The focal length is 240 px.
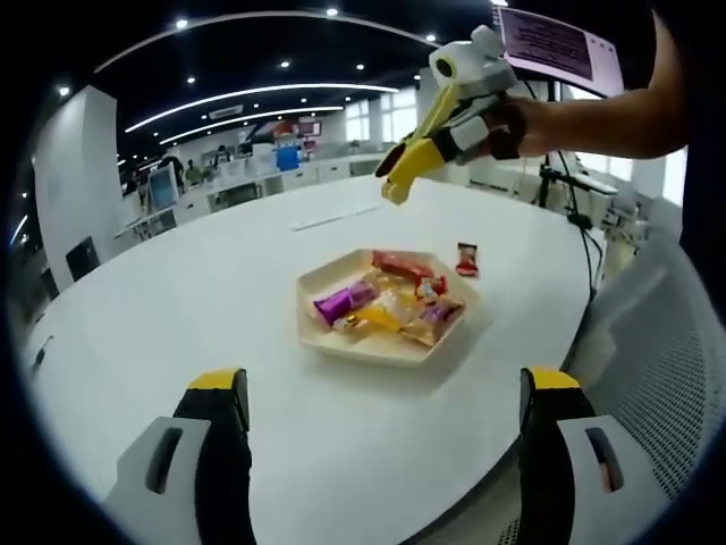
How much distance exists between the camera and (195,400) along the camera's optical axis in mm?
60

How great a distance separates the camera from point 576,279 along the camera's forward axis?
0.323 meters

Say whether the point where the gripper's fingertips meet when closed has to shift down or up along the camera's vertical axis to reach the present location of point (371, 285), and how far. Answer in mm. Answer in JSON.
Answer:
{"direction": "up", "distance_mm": 33}

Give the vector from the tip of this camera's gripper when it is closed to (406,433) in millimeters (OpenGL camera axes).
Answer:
(25, -79, -34)

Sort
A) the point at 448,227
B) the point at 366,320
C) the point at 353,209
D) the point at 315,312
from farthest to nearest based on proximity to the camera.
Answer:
the point at 353,209, the point at 448,227, the point at 315,312, the point at 366,320

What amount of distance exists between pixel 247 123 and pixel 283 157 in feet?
15.727

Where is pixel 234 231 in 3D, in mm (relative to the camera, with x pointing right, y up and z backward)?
(-435, 120, -622)

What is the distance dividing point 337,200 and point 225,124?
6.778 m

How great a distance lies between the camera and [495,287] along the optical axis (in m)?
0.323

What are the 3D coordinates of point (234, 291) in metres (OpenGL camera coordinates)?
(-0.237, -0.033, -0.342)

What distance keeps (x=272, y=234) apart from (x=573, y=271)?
2.226 feet

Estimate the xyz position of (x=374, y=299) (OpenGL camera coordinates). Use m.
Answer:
(-0.004, -0.033, -0.282)

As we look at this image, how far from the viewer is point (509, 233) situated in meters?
0.503

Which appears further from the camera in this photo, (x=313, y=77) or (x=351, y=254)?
(x=313, y=77)

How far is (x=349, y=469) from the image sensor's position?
0.432 ft

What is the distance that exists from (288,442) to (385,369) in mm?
115

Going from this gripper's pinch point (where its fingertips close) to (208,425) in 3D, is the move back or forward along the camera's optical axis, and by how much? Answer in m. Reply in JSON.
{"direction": "back", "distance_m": 0.071}

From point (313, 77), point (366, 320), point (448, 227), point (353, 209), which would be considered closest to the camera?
point (366, 320)

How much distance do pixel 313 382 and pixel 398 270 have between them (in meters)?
0.180

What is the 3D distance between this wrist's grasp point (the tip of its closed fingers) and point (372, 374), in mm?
102

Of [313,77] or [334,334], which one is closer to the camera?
[334,334]

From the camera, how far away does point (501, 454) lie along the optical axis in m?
0.127

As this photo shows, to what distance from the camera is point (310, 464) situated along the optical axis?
5.21 inches

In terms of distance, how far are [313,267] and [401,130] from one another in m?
5.812

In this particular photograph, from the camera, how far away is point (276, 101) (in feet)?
15.655

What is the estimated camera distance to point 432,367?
21.7 cm

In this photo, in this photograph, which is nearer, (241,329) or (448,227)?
(241,329)
